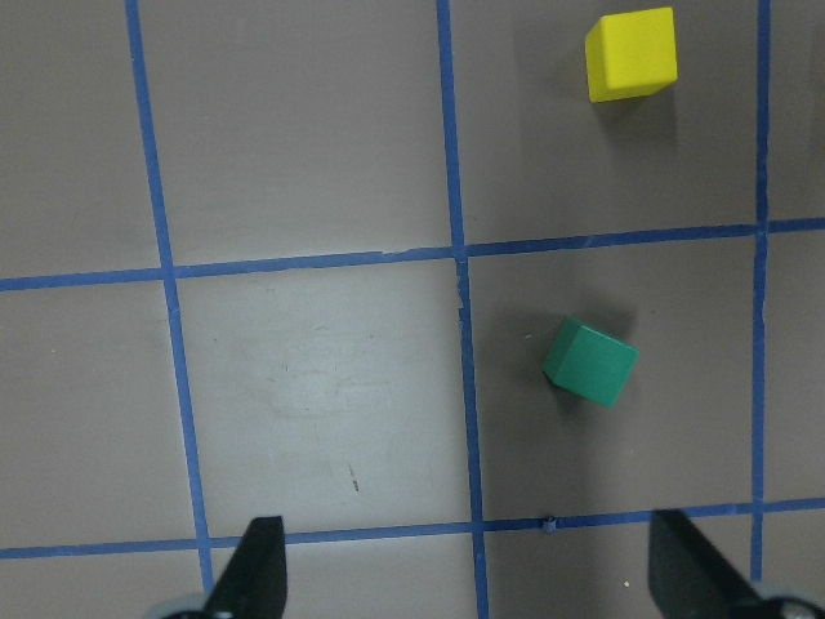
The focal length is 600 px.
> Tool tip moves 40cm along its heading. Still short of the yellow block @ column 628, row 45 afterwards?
no
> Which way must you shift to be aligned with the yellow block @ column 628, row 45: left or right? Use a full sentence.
To center on the yellow block @ column 628, row 45, the arm must translate right.
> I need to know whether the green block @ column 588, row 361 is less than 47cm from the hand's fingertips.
yes
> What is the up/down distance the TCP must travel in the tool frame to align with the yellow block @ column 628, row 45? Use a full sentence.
The up/down move of the end effector in its own frame that lines it up with the yellow block @ column 628, row 45 is 21cm up.
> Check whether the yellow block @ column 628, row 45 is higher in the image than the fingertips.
Yes.
